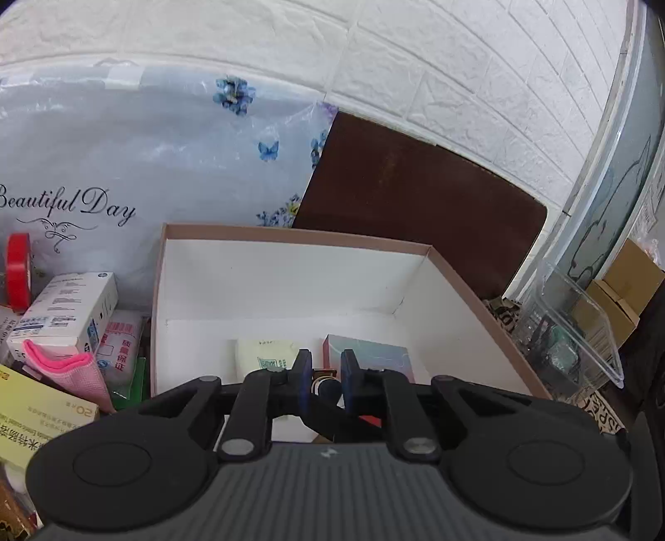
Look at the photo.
Query: Give the pixel coordinates of a white brick wall. If something is missing from the image, reply 'can't see it'.
Result: <416, 63>
Query: Depth of the spot at <222, 361> from the viewer?
Result: roughly 28 centimetres
Query: Work out whether the white medicine carton @ <67, 308> or the spot at <147, 412> is the more distant one. If something is missing from the image, reply 'can't see it'.
Result: the white medicine carton @ <67, 308>
Query: Locate a pale yellow packet and estimate the distance from the camera (cm). If something is missing from the image, reply 'can't see it'.
Result: <264, 354>, 29 centimetres
